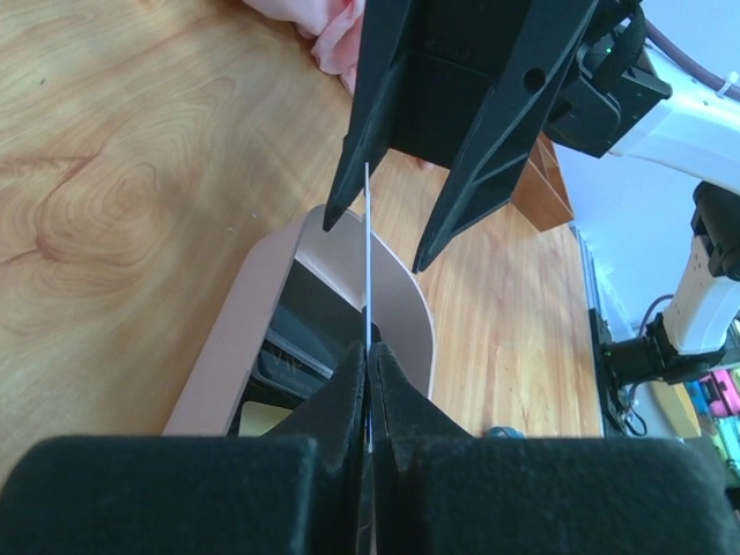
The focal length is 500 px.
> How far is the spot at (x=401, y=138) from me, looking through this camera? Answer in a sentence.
The spot at (x=401, y=138) sits about 246 millimeters away.
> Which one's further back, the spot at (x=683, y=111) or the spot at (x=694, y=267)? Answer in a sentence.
I think the spot at (x=694, y=267).
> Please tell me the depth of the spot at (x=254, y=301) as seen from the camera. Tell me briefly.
Around 188 millimeters.
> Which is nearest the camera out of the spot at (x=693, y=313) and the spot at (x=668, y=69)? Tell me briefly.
Going with the spot at (x=668, y=69).
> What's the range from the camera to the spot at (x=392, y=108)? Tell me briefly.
Close to 221 millimeters.
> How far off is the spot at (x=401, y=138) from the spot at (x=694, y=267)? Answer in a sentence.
I get 431 millimeters.
